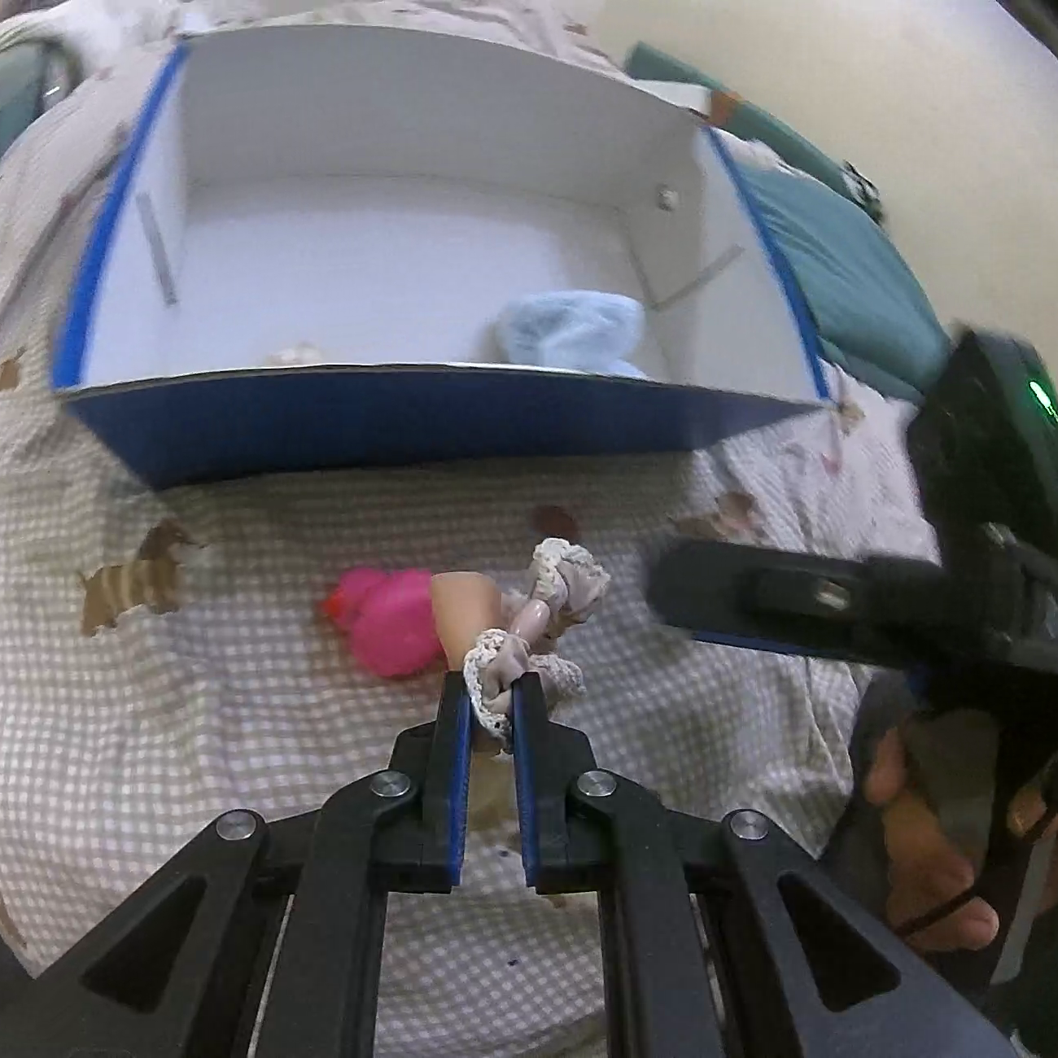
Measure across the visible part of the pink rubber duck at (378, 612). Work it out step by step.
Physical size ≈ 4.4 cm
Opposite edges: (372, 568), (388, 677)
Apparent size = sqrt((388 - 372)^2 + (677 - 568)^2) = 110 px
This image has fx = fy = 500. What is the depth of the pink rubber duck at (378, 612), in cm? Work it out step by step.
Distance from the camera = focal length * physical size / apparent size = 500 * 4.4 / 110 = 20.0 cm
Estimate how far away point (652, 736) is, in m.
0.212
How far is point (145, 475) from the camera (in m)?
0.187
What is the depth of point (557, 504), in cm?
27.5
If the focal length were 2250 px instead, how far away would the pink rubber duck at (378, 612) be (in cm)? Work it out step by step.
Distance from the camera = focal length * physical size / apparent size = 2250 * 4.4 / 110 = 90.0 cm
